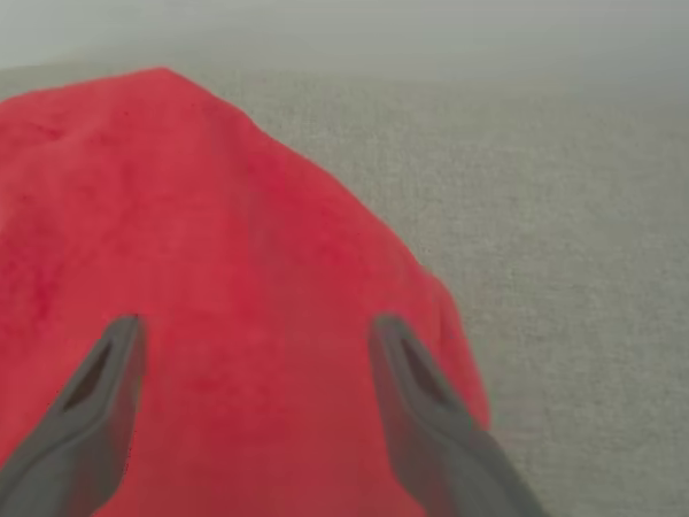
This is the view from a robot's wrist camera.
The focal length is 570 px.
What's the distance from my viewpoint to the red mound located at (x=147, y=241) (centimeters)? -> Depth: 16.4 cm.
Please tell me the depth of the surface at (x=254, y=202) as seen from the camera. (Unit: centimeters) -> The camera is 17.0 cm from the surface at (x=254, y=202).
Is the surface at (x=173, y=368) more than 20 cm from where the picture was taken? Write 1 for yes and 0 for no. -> 0
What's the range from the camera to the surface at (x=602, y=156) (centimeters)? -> It's about 30.0 cm away.
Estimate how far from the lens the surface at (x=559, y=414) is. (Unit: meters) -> The depth is 0.201 m.
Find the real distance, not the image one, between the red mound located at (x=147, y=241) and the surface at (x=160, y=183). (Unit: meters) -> 0.021 m or so.
